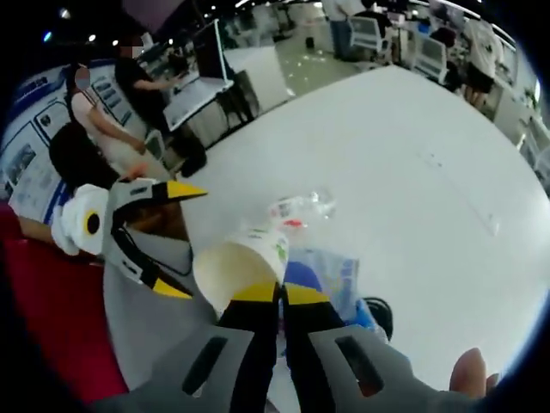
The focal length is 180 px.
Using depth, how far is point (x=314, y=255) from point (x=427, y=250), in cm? about 21.5 cm
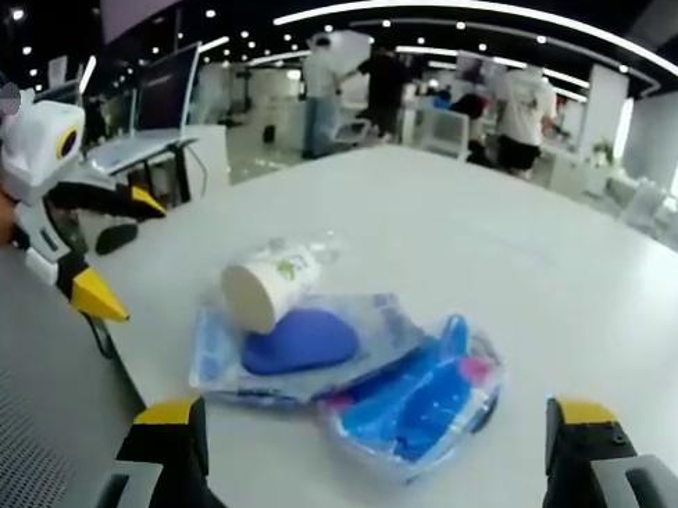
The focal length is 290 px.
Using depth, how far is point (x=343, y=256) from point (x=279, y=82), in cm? about 514.1 cm
